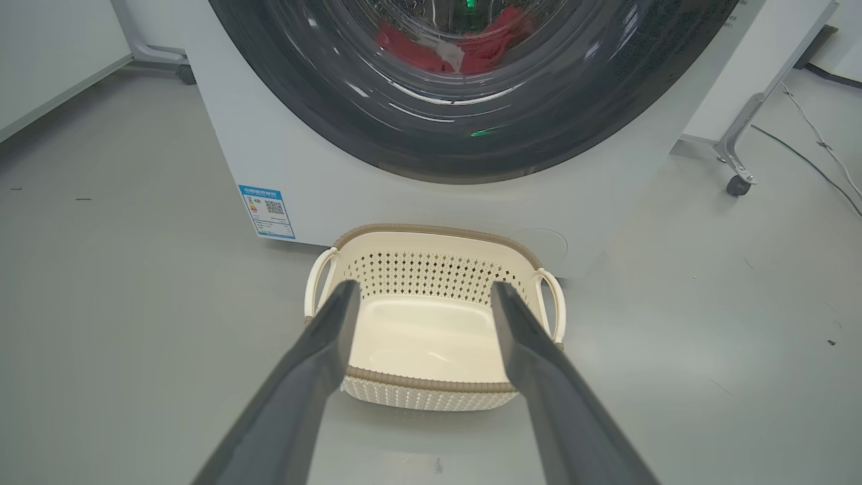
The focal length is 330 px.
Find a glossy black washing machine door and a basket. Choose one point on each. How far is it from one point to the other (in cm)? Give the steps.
Glossy black washing machine door: at (472, 135), depth ≈ 36.4 cm
Basket: at (432, 273), depth ≈ 53.2 cm
Difference in the image plane ≈ 16.8 cm
Depth difference = 53.2 − 36.4 = 16.8 cm
Total distance = √(difference in the image plane² + depth difference²) = √(16.8² + 16.8²) = 23.8 cm
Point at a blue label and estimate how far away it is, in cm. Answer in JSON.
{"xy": [267, 213], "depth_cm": 54.3}
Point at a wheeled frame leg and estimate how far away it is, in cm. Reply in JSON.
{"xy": [737, 182], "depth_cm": 91.0}
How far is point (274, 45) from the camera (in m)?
0.324
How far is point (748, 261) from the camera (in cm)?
73.9
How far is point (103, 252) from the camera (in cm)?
55.9
